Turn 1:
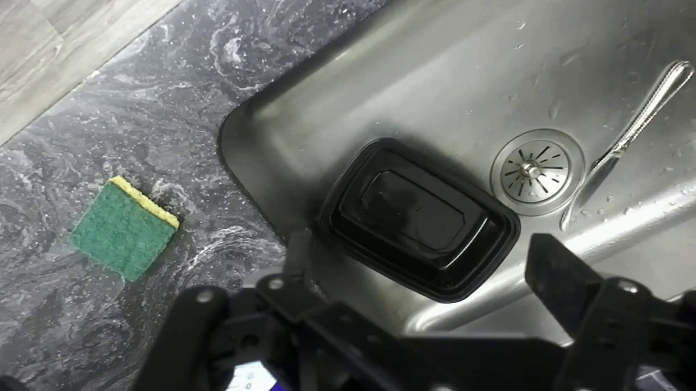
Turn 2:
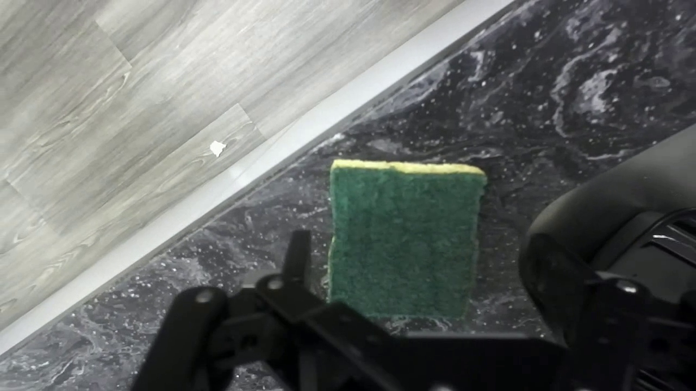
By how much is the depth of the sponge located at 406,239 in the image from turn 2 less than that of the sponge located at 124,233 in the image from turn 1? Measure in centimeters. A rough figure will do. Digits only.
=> 17
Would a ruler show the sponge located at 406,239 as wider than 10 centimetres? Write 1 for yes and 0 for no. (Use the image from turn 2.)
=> 0
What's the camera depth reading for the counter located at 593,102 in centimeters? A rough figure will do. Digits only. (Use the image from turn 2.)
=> 18
